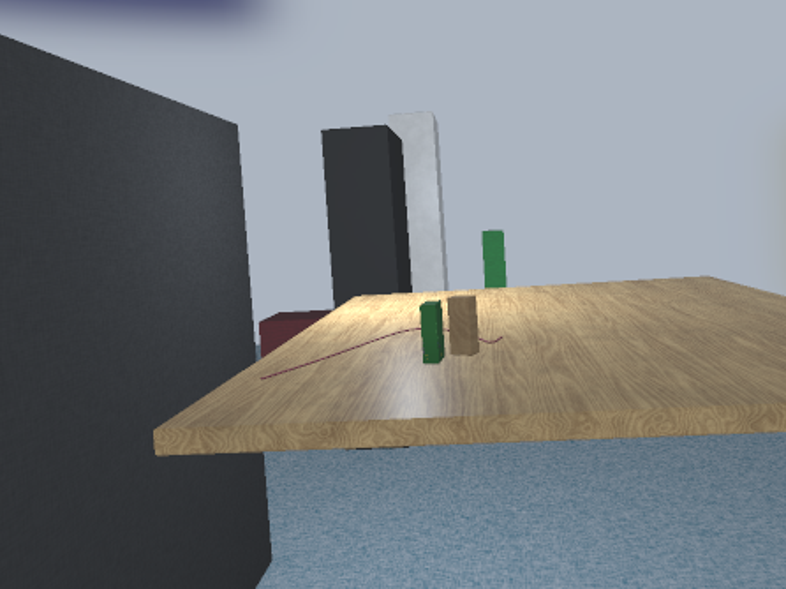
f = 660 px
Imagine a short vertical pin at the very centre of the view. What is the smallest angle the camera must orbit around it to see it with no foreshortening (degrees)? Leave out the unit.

6

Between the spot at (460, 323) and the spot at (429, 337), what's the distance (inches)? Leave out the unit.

2.7

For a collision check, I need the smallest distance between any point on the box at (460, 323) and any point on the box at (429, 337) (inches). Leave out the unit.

0.5

